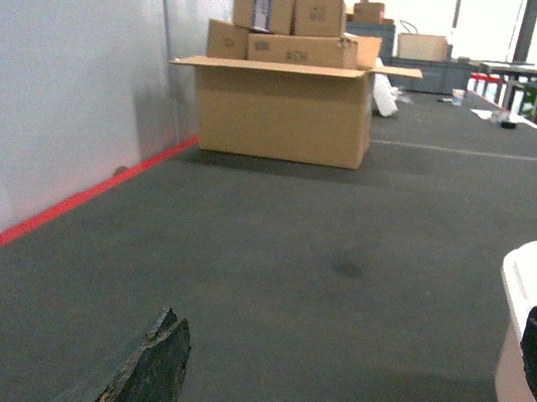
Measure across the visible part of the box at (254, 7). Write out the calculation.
Real size ≈ 15.6 cm
Edges: (233, 5), (293, 13)
Size in the image = sqrt((293 - 233)^2 + (13 - 5)^2) = 61 px
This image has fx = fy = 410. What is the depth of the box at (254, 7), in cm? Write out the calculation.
Depth = focal length * real size / size in the image = 410 * 15.6 / 61 = 104.9 cm
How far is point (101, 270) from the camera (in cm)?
59.1
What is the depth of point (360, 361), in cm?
45.3
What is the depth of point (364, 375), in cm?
43.4
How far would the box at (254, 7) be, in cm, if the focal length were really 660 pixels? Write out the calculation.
Depth = focal length * real size / size in the image = 660 * 15.6 / 61 = 168.8 cm
